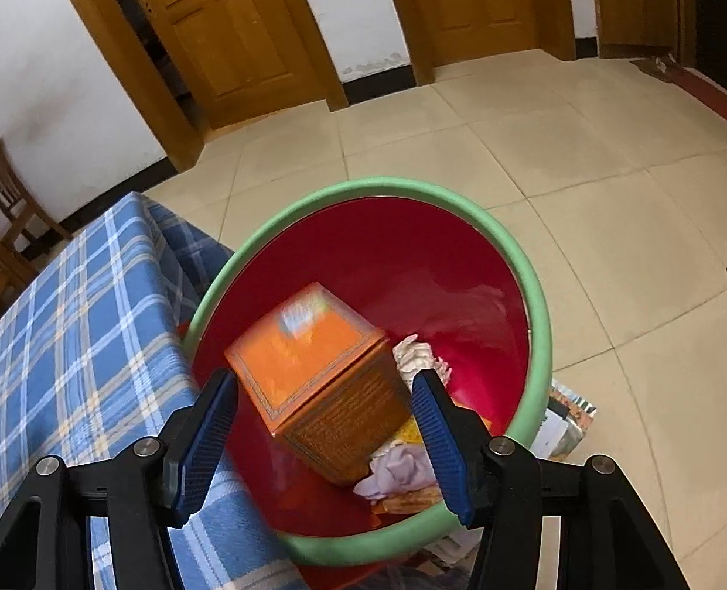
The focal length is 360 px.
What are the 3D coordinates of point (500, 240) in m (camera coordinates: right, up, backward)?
(0.079, 0.030, -0.195)

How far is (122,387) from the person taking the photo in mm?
184

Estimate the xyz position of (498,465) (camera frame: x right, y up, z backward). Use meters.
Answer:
(0.031, -0.038, -0.072)

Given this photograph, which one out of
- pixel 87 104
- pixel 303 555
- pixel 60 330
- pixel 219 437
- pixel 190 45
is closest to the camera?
pixel 219 437

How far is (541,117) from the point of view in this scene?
1.168 meters

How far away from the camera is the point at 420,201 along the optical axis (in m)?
0.239

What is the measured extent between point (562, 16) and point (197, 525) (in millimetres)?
2258

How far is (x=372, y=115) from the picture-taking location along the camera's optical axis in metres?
1.471

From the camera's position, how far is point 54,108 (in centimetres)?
119.8

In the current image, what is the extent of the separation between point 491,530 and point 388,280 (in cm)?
27.7

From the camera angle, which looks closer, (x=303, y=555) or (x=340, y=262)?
(x=303, y=555)

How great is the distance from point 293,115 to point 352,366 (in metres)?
1.921

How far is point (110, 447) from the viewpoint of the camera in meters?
0.158

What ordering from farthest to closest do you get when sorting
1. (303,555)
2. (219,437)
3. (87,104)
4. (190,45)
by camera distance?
(190,45) > (87,104) > (303,555) > (219,437)

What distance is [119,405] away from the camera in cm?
17.5

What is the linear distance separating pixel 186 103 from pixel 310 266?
89.04 inches

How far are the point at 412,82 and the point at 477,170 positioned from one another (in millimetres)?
802

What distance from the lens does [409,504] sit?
1.005ft

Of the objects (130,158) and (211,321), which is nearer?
(211,321)

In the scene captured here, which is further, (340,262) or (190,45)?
(190,45)

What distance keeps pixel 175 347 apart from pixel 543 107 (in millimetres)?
1543

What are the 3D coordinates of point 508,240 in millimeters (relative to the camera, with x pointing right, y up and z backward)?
(82, 30, -192)

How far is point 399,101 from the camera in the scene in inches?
58.87
